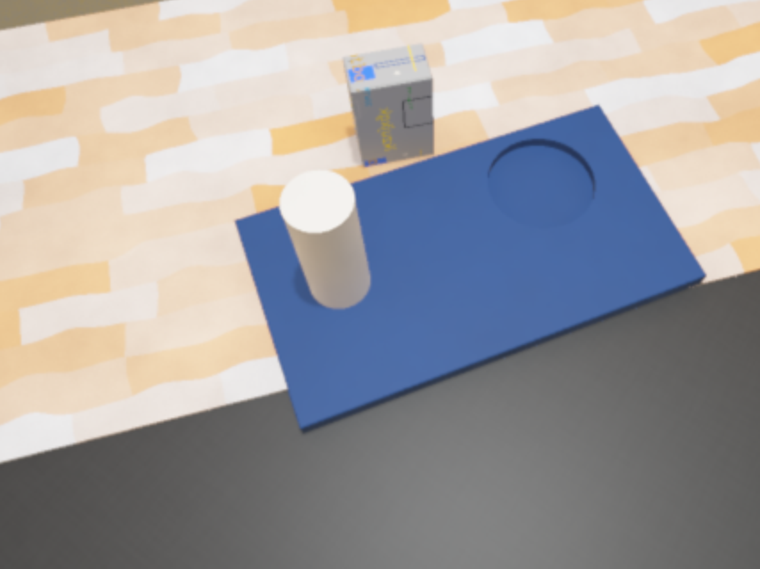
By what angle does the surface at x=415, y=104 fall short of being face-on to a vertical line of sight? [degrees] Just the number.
90
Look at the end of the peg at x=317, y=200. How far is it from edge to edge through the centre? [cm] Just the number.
2.8
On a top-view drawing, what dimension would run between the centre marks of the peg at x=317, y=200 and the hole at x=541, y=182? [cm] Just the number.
11.1
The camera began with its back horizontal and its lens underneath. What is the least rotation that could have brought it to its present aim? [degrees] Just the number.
27
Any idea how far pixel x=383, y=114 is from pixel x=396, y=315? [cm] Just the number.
9.5
